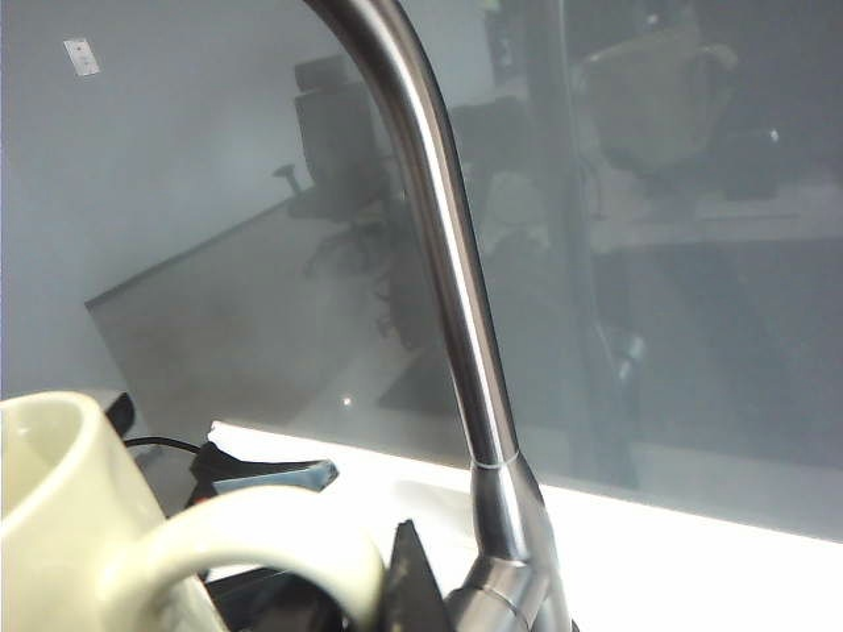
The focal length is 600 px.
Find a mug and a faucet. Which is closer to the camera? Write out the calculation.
Mug: pixel (656, 98), depth ≈ 24.6 cm
Faucet: pixel (510, 591), depth ≈ 29.8 cm
Compare the depths: 24.6 < 29.8
Answer: mug
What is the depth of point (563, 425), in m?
0.353
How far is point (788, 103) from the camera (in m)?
0.227
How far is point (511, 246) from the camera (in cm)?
30.8
